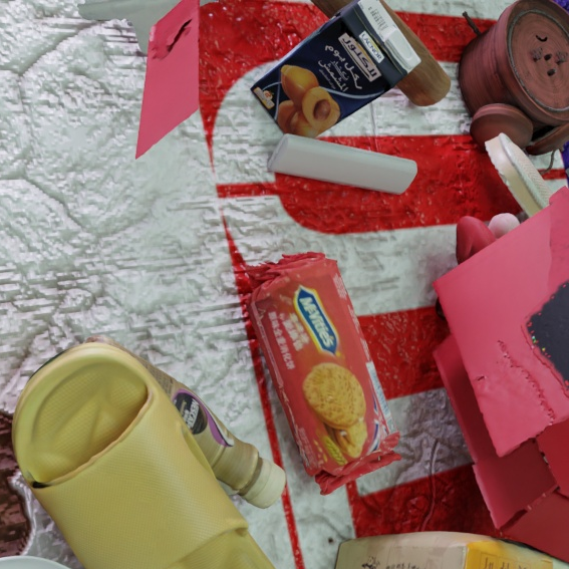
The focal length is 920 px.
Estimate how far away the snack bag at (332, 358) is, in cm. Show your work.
Edges: (283, 256), (361, 476)
Real span: about 17.2 cm
Span in the image = sqrt((361 - 283)^2 + (476 - 256)^2) = 233 px
Distance = focal length * real span / span in the image = 920 * 17.2 / 233 = 67.9 cm
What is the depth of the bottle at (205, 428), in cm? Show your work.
Edges: (93, 336), (279, 500)
Real span: about 16.5 cm
Span in the image = sqrt((279 - 93)^2 + (500 - 336)^2) = 248 px
Distance = focal length * real span / span in the image = 920 * 16.5 / 248 = 61.2 cm
